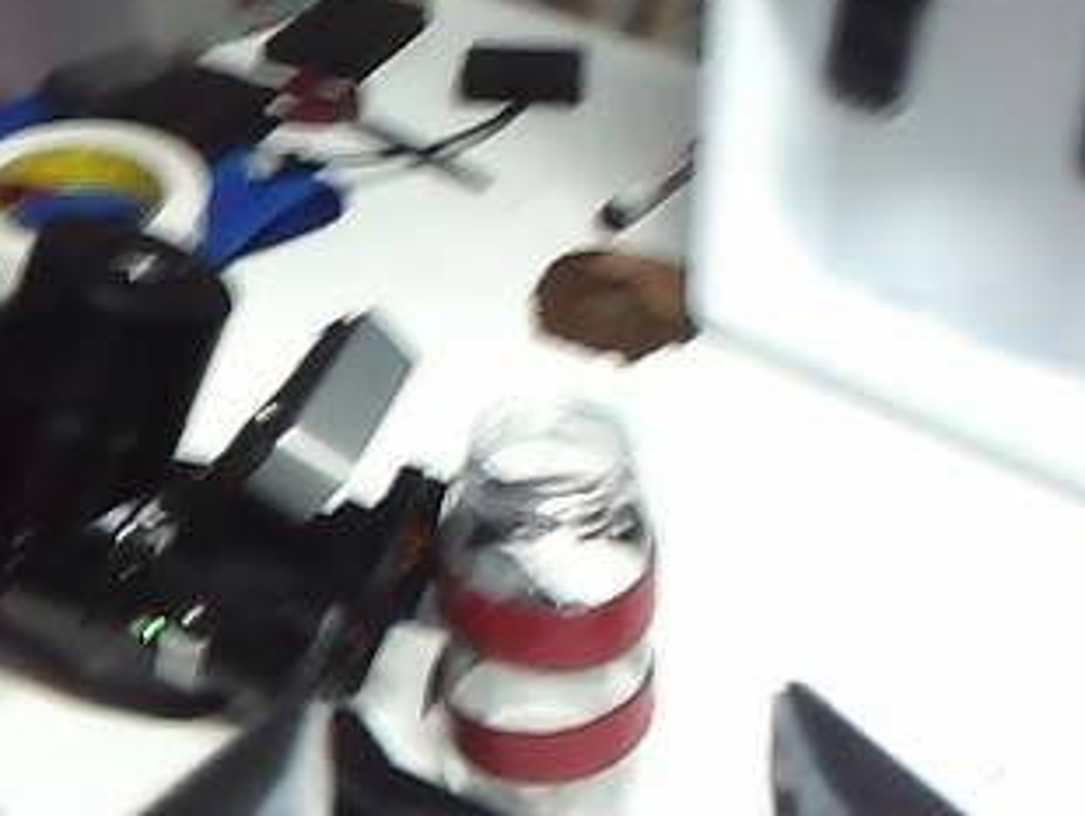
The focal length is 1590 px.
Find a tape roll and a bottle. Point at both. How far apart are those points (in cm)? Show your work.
Tape roll: pixel (75, 155), depth ≈ 77.7 cm
Bottle: pixel (544, 688), depth ≈ 43.6 cm
Gap in the image plane ≈ 28.6 cm
Depth gap = 77.7 - 43.6 = 34.1 cm
Distance = sqrt(gap in the image plane^2 + depth gap^2) = sqrt(28.6^2 + 34.1^2) = 44.5 cm
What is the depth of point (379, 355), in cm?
48.6
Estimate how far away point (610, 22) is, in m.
2.576
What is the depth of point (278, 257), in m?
0.780
